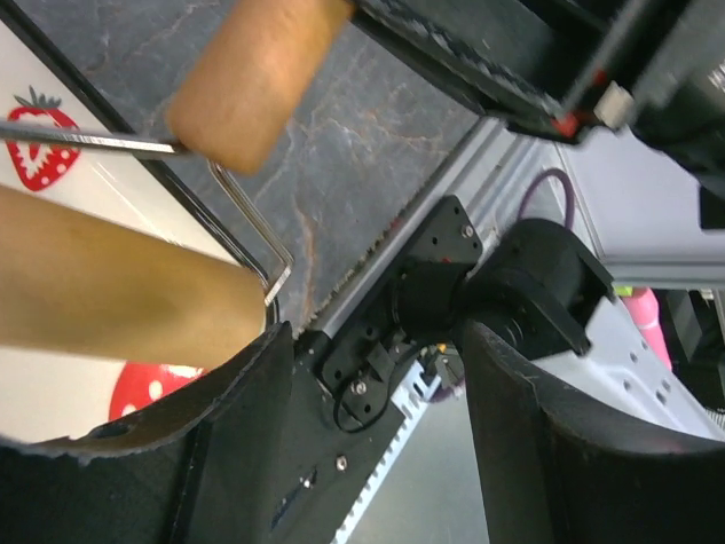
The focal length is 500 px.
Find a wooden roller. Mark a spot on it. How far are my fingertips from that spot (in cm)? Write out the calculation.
Where the fingertips would meet: at (379, 336), depth ≈ 14.9 cm
Wooden roller: at (22, 273), depth ≈ 12.0 cm
Forward = object depth - fingertip depth = 12.0 - 14.9 = -2.9 cm
Right of the fingertips ≈ -8.6 cm
Down from the fingertips ≈ -1.9 cm
Distance = sqrt(forward^2 + right^2 + down^2) = sqrt((-2.9)^2 + (-8.6)^2 + (-1.9)^2) = 9.3 cm
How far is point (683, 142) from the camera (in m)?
0.165
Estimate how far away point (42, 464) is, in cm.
4.2
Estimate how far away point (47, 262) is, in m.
0.124
